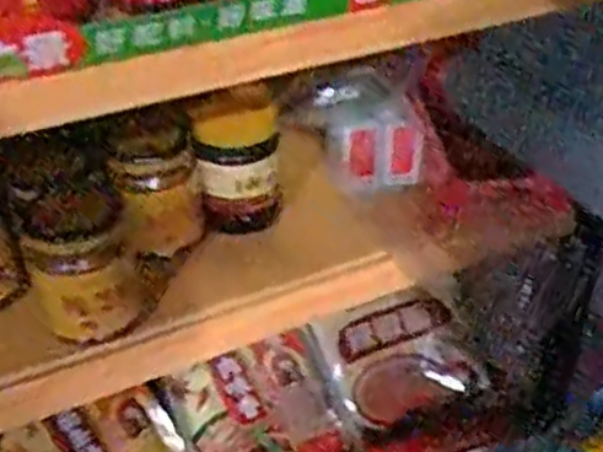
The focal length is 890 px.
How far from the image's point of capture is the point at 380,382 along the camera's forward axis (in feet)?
3.107

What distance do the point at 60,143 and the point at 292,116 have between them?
23.7 cm

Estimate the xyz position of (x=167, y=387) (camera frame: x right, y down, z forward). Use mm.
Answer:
(-137, 166, 924)

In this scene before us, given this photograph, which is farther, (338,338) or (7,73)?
(338,338)

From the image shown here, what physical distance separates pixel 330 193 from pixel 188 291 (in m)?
0.161

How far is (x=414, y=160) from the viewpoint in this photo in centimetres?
83.0

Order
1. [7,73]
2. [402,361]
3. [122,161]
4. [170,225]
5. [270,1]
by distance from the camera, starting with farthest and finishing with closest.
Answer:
[402,361], [170,225], [122,161], [270,1], [7,73]

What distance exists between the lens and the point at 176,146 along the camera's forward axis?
2.279ft

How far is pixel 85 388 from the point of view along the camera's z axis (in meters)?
0.672

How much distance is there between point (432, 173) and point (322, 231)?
0.120 m

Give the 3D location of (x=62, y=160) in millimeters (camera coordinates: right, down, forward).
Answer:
(-154, -42, 599)

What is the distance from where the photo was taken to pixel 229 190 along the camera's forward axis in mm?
770

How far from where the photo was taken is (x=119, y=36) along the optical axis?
21.78 inches

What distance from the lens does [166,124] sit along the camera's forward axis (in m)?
0.670

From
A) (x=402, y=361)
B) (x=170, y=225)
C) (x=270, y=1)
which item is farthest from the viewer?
(x=402, y=361)

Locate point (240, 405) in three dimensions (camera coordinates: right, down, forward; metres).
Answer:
(-0.065, 0.190, 0.945)

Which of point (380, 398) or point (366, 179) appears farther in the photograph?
point (380, 398)

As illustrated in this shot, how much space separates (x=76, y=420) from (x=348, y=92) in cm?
39.9

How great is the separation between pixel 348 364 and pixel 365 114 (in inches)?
11.49

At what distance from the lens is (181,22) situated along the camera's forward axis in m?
0.577

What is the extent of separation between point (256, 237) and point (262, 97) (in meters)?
0.144

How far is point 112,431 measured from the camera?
88.0 centimetres
